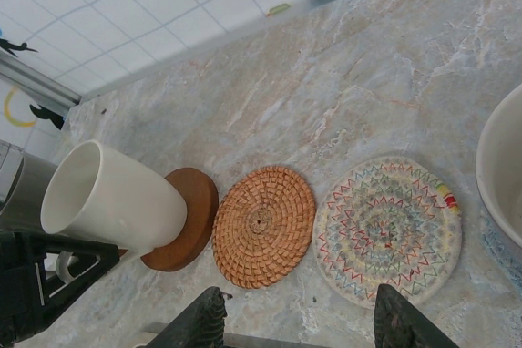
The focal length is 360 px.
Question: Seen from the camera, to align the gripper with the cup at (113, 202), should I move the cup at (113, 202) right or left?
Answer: right

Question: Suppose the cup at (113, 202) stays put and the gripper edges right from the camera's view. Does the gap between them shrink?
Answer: no

